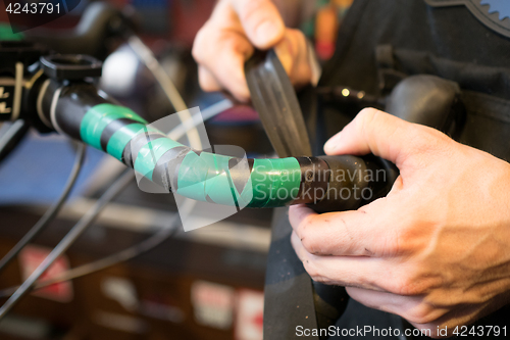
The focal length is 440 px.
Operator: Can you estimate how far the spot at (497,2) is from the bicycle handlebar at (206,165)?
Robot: 30.2 centimetres
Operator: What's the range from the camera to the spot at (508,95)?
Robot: 38.8 centimetres
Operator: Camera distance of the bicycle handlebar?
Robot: 28.3 centimetres
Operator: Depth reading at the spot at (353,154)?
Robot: 34.7 centimetres
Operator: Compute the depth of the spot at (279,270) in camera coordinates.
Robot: 39.2 centimetres
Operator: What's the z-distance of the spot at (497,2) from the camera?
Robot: 38.4 centimetres
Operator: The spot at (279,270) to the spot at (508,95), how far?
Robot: 25.6 centimetres
